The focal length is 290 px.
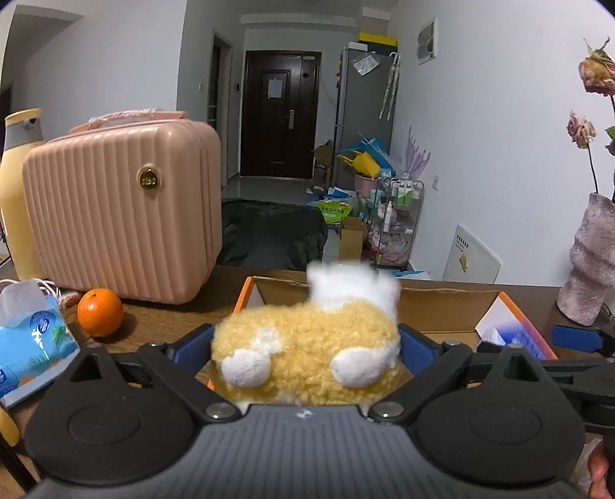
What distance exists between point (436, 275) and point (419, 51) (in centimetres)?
169.8

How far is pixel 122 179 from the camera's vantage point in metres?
0.269

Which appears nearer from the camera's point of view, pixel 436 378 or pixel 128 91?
pixel 436 378

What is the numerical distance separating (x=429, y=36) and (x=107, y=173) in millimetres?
2217

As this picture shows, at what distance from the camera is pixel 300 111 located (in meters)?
4.148

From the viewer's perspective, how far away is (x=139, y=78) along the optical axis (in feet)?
6.345

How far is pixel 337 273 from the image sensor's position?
168mm

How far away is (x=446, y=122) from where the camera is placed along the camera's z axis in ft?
4.753

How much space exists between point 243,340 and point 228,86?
4168 millimetres

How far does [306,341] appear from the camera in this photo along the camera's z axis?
0.118 metres

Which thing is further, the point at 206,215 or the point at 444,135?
the point at 444,135

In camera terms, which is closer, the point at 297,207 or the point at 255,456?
the point at 255,456

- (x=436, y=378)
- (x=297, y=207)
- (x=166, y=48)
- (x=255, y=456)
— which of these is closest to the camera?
(x=255, y=456)

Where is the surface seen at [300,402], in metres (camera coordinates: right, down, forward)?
(-0.002, 0.063, 0.113)

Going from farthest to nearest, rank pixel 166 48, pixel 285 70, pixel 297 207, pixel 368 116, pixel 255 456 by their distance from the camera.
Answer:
pixel 285 70 → pixel 368 116 → pixel 166 48 → pixel 297 207 → pixel 255 456

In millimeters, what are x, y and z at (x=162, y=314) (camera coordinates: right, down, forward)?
(-194, 78, 348)

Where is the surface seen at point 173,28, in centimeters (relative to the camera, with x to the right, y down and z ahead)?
(-117.1, -202.9, 174.1)

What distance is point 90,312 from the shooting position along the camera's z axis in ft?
0.876

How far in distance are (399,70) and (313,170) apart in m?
2.465

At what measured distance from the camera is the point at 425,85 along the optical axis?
171.6 centimetres

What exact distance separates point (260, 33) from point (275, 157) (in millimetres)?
2164

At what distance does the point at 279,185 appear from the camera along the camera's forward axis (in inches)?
167.52

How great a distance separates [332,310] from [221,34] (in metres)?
3.918
